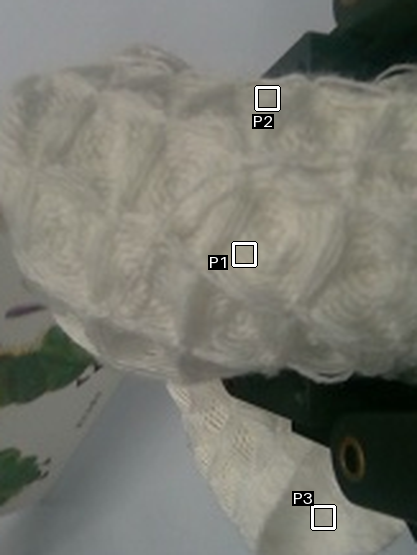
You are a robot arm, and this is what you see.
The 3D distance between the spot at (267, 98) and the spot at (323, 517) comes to 10.3 cm.
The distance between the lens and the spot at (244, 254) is 6.9 cm.
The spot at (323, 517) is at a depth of 13.2 cm.
